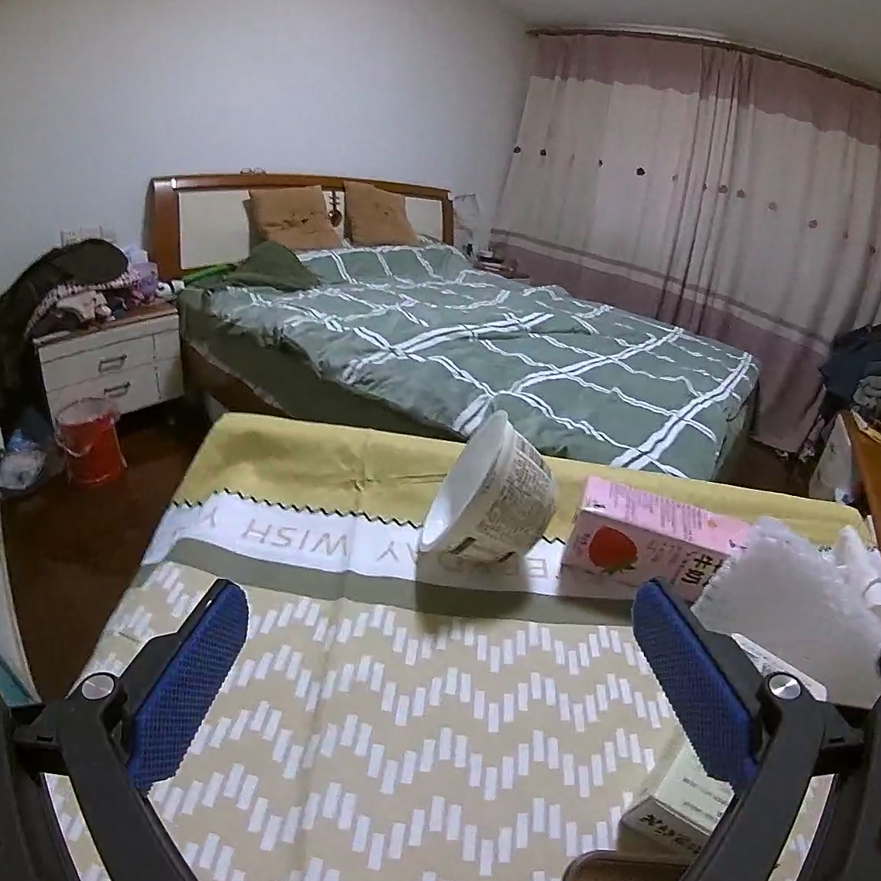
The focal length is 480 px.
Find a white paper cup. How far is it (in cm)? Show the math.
Pixel: (492, 506)
Endpoints: (462, 556), (532, 446)
Span in pixels = sqrt((532 - 462)**2 + (556 - 446)**2) = 130 px
Actual span ~ 7.1 cm
Depth = focal length * actual span / span in pixels = 480 * 7.1 / 130 = 26.2 cm
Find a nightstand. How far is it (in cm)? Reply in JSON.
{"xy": [126, 359], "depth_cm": 148.2}
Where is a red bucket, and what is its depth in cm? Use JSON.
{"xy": [87, 439], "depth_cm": 128.7}
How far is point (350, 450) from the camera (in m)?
0.345
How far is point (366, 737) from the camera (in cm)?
17.8
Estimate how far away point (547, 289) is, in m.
2.291
